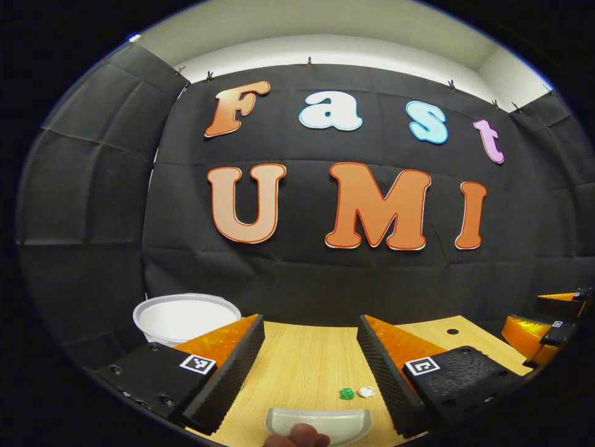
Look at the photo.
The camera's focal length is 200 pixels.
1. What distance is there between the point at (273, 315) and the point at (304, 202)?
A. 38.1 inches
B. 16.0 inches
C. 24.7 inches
B
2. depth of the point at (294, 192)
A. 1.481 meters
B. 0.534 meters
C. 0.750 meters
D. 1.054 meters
B
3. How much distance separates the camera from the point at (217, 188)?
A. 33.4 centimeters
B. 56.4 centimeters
B
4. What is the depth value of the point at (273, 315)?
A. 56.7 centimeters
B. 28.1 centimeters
A
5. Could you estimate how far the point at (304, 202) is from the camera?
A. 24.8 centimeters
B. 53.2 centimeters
B
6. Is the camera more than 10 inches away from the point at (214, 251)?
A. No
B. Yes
B
